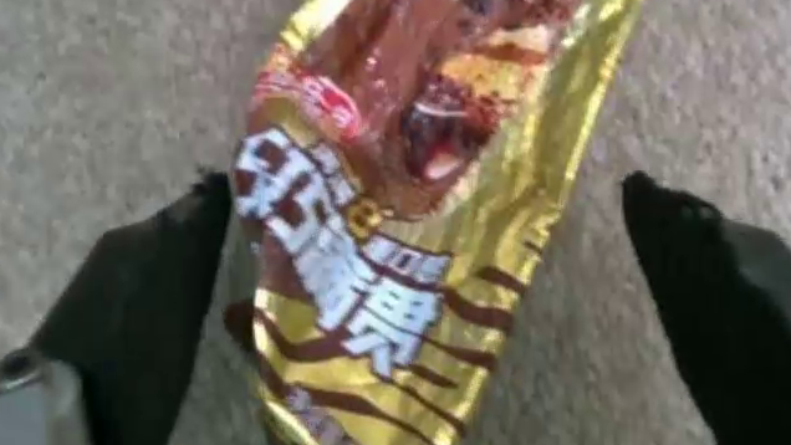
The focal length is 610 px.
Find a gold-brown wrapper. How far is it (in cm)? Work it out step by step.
Location: (433, 83)
Edges: (259, 79), (566, 196)
Size in pixels = √((566 − 259)² + (196 − 79)²) = 329 px
Actual size ≈ 7.1 cm
Depth = focal length × actual size ÷ size in pixels = 610 × 7.1 ÷ 329 = 13.2 cm
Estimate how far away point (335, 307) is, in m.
0.12
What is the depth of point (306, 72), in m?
0.14
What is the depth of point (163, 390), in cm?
10.2
